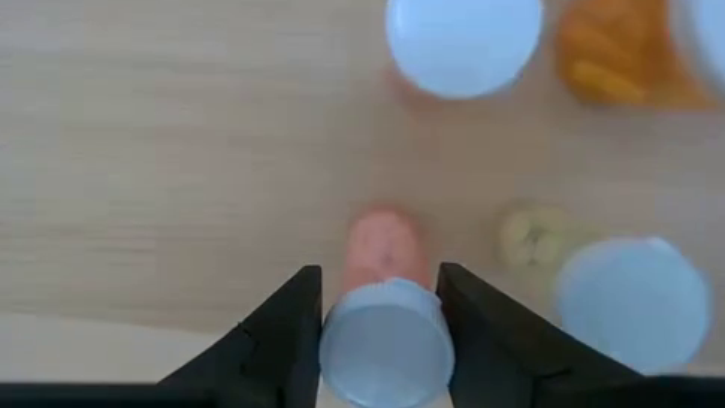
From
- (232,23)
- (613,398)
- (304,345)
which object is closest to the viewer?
(613,398)

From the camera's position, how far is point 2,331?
7.06 inches

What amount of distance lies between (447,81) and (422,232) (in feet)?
0.26

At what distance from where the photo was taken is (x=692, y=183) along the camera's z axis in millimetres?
159

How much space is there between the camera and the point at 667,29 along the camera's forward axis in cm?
9.6

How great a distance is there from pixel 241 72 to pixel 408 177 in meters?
0.07

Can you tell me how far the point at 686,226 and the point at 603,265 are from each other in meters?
0.07

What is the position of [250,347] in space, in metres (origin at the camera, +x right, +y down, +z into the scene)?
(-0.016, 0.020, 0.067)

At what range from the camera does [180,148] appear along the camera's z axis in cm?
16.3

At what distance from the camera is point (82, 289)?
17.4 centimetres

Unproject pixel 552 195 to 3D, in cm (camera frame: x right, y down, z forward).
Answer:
(6.0, -0.3, 16.1)

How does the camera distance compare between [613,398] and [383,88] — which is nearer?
[613,398]

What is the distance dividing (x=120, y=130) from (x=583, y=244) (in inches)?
6.33

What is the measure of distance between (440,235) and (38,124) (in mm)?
147

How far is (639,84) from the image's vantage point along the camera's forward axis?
13.3 cm

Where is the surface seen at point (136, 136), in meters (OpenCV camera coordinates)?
(-0.079, -0.024, 0.163)

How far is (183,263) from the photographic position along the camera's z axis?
0.17 meters

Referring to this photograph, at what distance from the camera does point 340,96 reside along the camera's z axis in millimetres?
158

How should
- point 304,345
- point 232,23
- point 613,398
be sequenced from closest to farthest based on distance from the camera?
point 613,398, point 304,345, point 232,23

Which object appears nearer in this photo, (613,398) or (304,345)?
(613,398)

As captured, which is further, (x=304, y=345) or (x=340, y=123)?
(x=340, y=123)

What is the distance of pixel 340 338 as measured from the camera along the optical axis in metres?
0.09

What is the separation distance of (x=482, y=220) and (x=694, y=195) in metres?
0.07
